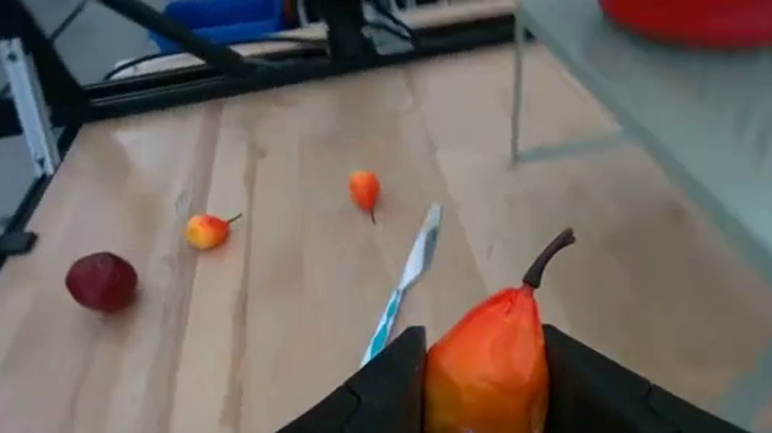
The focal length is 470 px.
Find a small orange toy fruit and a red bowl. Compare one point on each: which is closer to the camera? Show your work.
Small orange toy fruit: at (207, 227), depth ≈ 41.1 cm
Red bowl: at (727, 23), depth ≈ 25.6 cm
Depths: 25.6 < 41.1
Closer: red bowl
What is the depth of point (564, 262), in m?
0.380
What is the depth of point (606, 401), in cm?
6.8
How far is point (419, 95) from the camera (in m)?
0.582
